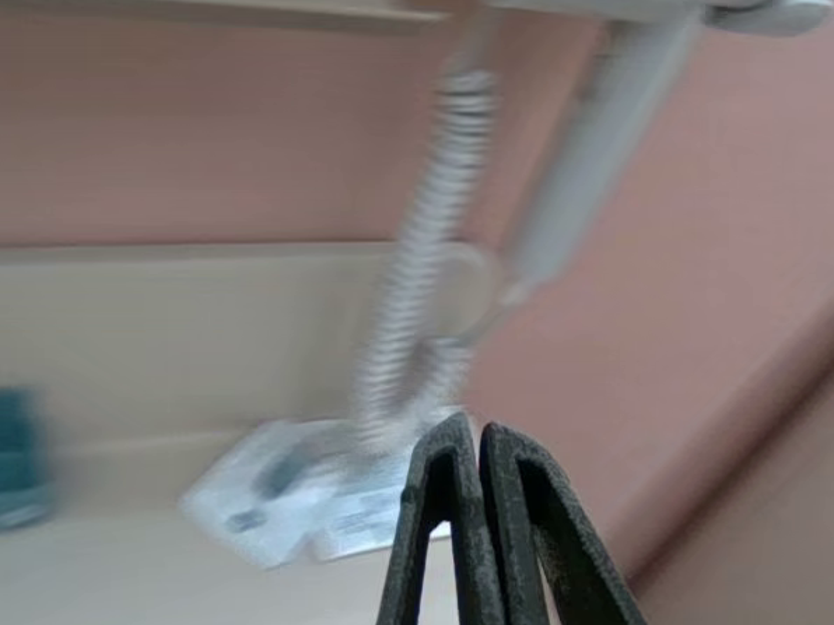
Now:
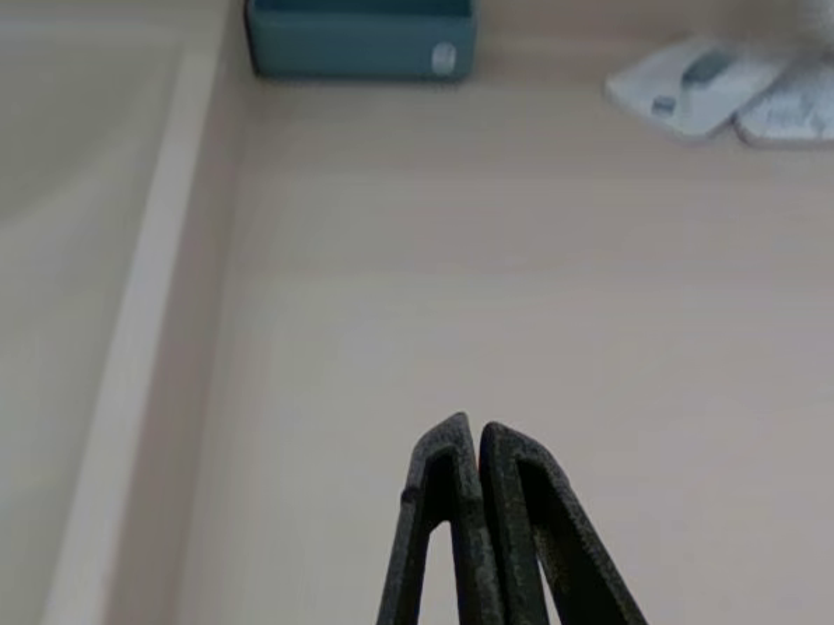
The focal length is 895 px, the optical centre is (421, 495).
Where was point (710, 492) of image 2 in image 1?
out of view
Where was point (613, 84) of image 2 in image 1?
[190, 500]
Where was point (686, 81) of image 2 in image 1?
[258, 491]
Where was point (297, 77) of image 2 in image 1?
out of view
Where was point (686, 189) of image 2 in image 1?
out of view
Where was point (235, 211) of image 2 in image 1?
out of view
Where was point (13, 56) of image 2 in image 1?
out of view
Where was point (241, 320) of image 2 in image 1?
out of view
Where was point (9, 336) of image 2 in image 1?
out of view
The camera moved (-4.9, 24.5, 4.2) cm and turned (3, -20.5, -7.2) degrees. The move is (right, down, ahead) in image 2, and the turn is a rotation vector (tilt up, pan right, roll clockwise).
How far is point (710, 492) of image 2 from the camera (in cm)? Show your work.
Same point in image 1: out of view, so can't triangulate
Depth ≈ 31.6 cm
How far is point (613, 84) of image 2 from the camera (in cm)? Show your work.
Same point in image 1: (190, 500)
Lens distortion: small
Without the rotation = (190, 500) rotated by (-3, 20.5, 7.2) degrees = (513, 538)
Disparity in y = 538 - 84 = 454 px
Pixels from centre = 538 - 495 = 43 px
Depth = (focal length · move down - pixels from centre · move ahead) / disparity = (895 · 24.5 - 43 · 4.2) / 454 = (21927.5 - 180.6) / 454 = 21746.9 / 454 = 47.9 cm
